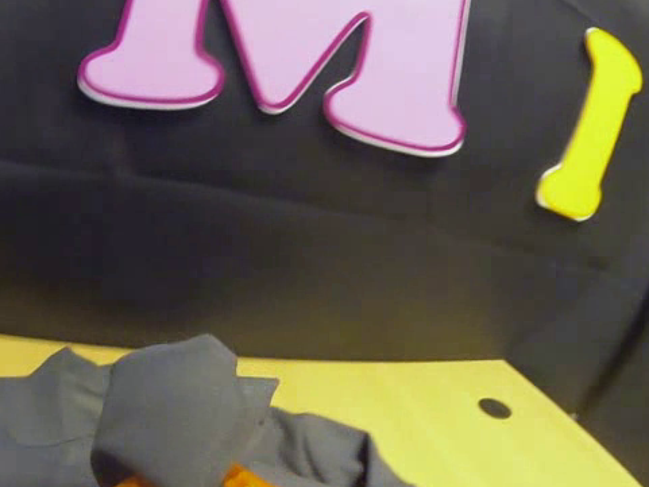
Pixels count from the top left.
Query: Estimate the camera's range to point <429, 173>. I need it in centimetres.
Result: Close to 46.0 cm.
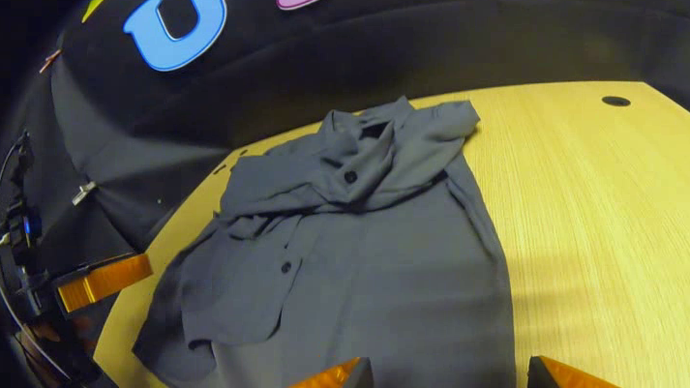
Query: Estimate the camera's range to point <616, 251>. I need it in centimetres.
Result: Close to 18.1 cm.
